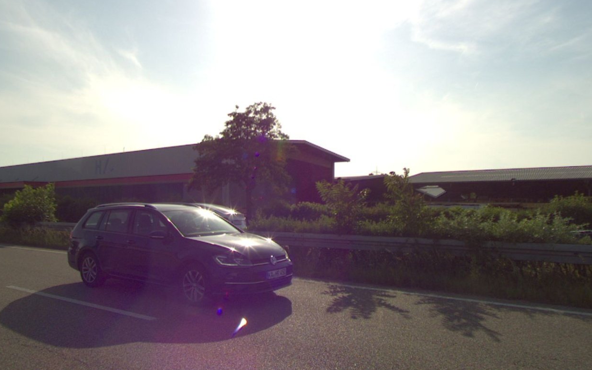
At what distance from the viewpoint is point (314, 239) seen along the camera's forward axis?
424 inches

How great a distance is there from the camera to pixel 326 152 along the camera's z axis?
2638 inches

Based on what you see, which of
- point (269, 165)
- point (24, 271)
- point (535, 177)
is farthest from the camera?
point (535, 177)

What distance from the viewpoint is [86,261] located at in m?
8.01

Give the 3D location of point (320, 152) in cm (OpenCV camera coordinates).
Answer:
(320, -444, 6733)

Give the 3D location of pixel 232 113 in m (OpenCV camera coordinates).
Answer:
(-5.62, -6.08, 41.45)

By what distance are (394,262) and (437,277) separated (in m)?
1.31

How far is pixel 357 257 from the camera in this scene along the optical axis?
10.4 m

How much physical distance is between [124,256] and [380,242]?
514 cm

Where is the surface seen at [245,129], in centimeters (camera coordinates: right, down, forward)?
(-469, -495, 4353)

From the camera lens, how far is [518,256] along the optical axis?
8.64 metres

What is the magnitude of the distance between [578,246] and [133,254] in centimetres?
712

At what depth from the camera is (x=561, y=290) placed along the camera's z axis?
7687mm

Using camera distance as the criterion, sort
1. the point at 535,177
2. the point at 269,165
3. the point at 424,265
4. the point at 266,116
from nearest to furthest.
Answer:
the point at 424,265 < the point at 269,165 < the point at 266,116 < the point at 535,177

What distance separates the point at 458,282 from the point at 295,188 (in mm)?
69508

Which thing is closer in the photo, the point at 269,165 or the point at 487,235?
the point at 487,235

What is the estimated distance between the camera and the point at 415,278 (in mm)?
8510

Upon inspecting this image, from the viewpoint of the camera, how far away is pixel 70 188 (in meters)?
71.1

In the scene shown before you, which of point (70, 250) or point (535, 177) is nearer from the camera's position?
point (70, 250)

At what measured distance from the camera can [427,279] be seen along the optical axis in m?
8.56

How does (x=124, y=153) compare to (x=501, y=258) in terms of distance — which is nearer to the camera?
(x=501, y=258)

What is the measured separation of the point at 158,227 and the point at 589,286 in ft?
24.0

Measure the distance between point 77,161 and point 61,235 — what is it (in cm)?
6838
